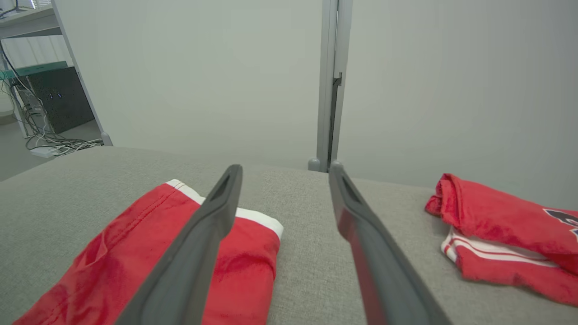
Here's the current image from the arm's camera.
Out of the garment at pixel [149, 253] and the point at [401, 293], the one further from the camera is the garment at pixel [149, 253].
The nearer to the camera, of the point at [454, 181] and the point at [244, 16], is the point at [454, 181].
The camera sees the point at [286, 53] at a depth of 23.2 inches.
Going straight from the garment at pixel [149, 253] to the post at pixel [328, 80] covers 21.6 inches.
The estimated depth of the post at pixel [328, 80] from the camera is 23.3 inches.
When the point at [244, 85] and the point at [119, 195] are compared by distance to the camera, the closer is the point at [119, 195].
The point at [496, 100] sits 19.2 inches from the camera.
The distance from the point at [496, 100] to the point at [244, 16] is 25.4 inches.
